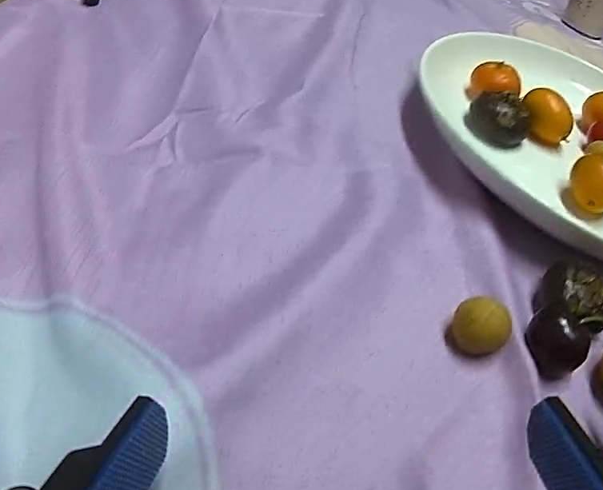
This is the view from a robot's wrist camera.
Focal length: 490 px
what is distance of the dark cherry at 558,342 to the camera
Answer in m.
0.182
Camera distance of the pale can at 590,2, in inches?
20.3
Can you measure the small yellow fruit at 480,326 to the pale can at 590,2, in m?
0.577
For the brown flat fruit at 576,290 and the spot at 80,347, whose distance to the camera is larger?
brown flat fruit at 576,290
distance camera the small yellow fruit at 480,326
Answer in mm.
187
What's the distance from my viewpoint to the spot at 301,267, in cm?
21.1
